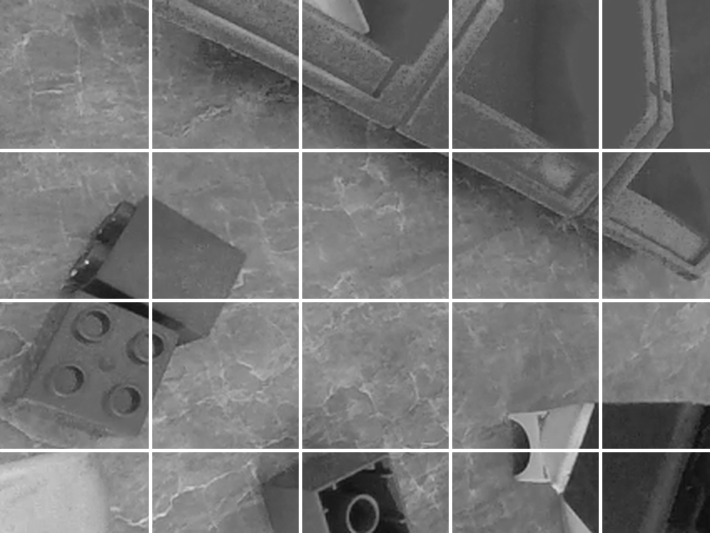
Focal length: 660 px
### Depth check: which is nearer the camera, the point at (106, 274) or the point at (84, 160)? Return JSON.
{"estimate": "point at (106, 274)"}

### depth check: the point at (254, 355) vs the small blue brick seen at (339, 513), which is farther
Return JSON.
{"estimate": "point at (254, 355)"}

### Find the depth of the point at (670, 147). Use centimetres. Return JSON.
{"estimate_cm": 41.7}

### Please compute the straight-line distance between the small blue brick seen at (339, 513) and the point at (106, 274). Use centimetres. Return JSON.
{"estimate_cm": 10.6}

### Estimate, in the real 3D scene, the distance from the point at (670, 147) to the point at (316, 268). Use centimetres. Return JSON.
{"estimate_cm": 27.7}

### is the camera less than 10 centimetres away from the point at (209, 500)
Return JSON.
{"estimate": false}

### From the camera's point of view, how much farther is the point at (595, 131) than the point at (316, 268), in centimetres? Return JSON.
{"estimate_cm": 5.3}

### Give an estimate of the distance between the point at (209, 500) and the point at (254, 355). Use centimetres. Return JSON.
{"estimate_cm": 5.3}

